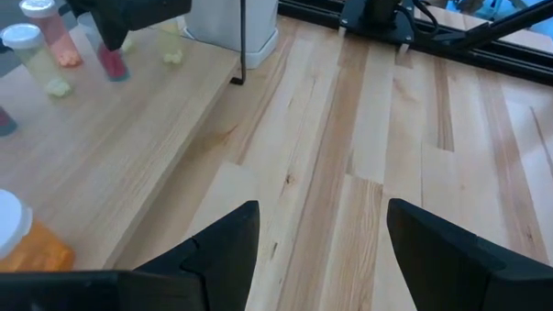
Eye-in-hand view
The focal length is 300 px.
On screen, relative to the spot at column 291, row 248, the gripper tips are higher.
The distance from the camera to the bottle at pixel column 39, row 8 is 0.260 m.
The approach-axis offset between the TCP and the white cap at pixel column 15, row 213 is 0.037 m.
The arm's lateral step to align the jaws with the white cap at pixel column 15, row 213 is 0.155 m to the left.
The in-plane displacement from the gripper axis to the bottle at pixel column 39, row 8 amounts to 0.237 m to the left and 0.093 m up.
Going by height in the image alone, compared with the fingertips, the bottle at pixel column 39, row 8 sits higher.
